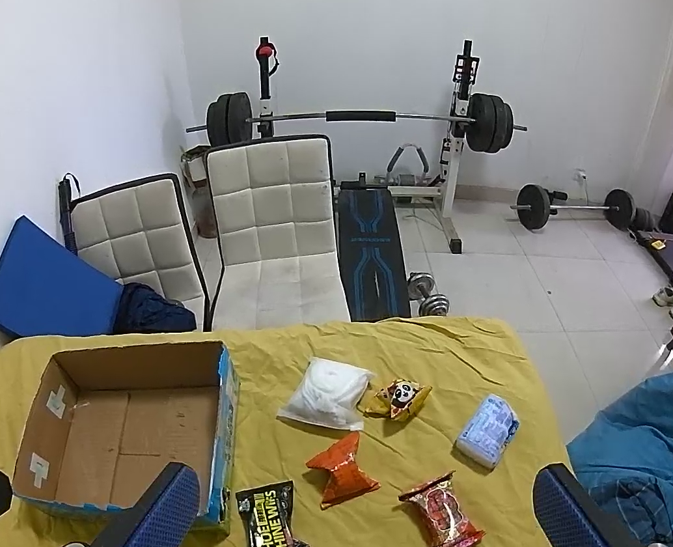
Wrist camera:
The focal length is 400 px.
Operator: Which sits further from the lens, the yellow panda packet located at (399,398) or the point at (272,262)?
(A) the yellow panda packet located at (399,398)
(B) the point at (272,262)
Robot: B
Operator: How far away from the viewer does the white bag located at (327,394) sit?
(A) 21.2 inches
(B) 46.3 inches
(C) 4.4 inches
(D) 9.7 inches
Robot: A
Operator: Report the depth difference of the point at (37,348) with respect to the empty cardboard box located at (43,428).
(A) 12.1 inches
(B) 7.6 inches
Robot: B
Operator: How big is the depth gap between the point at (654,101) and the point at (54,486)?
(A) 52.3 inches
(B) 24.1 inches
Robot: A
Operator: Depth to the pale blue pack located at (487,422), please.
(A) 77.9 inches
(B) 39.0 inches
(C) 19.5 inches
Robot: C
Operator: How far away does the point at (419,262) sit from the point where this was shot?
(A) 76.3 inches
(B) 144.3 inches
Robot: A
Operator: Which of these is closer to the viewer: the point at (189,353) or the point at (378,243)?
(A) the point at (378,243)
(B) the point at (189,353)
Robot: B
Operator: How long would a straight line from the white bag located at (327,394) to the yellow panda packet located at (399,398) be?
(A) 1.9 inches
(B) 4.0 inches
Robot: B
